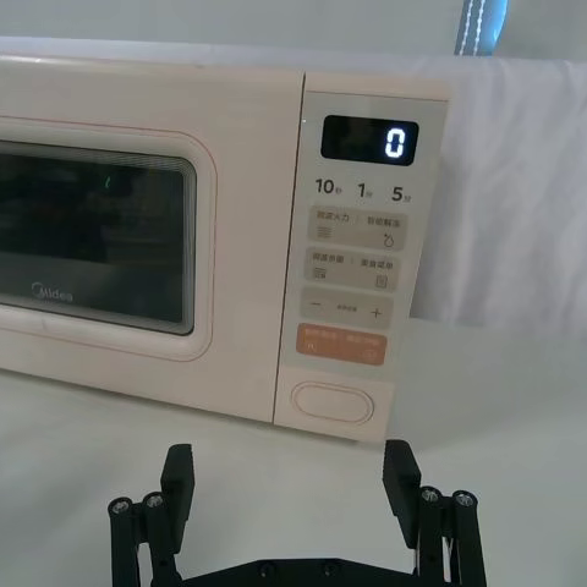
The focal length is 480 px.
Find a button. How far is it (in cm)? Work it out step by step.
Location: (330, 404)
Edge pixels: (292, 396), (373, 408)
Span in pixels = √((373 - 292)² + (408 - 396)²) = 82 px
Actual span ≈ 5.6 cm
Distance = focal length × actual span / span in pixels = 480 × 5.6 / 82 = 32.8 cm
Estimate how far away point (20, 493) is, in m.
0.29
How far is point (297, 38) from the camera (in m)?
0.67
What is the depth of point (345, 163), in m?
0.28
